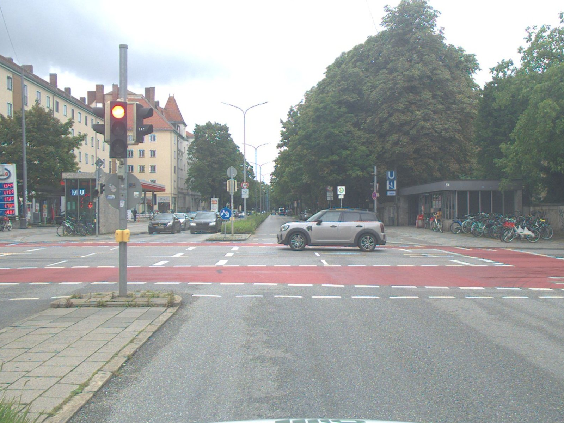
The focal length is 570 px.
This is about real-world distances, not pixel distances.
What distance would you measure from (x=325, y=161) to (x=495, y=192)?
1361 cm

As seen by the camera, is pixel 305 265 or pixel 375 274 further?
pixel 305 265

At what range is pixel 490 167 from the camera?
40.1m

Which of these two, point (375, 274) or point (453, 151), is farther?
point (453, 151)

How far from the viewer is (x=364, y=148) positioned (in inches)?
1829

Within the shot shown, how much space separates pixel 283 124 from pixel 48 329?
67286 mm

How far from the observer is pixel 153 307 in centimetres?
869

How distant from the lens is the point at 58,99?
77.2 metres

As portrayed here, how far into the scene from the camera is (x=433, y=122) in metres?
45.4

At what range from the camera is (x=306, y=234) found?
21.7 metres

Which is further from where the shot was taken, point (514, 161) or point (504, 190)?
point (504, 190)

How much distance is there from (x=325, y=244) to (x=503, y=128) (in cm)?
2082

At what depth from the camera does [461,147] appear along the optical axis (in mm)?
47437

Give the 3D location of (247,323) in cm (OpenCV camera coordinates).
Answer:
(-47, 145, 779)

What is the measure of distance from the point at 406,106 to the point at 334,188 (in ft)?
36.1

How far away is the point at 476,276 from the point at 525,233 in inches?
596

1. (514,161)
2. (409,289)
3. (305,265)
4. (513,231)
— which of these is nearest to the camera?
(409,289)

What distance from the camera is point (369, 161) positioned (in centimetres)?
4613

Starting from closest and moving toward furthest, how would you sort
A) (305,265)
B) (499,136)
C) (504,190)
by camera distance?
(305,265)
(504,190)
(499,136)

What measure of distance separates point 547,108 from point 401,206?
73.3 ft

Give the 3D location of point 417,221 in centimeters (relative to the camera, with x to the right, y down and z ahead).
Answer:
(995, 71, 4165)

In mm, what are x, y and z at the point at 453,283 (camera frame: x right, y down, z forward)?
(3638, 1462, 12040)

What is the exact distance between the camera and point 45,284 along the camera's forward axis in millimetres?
12273
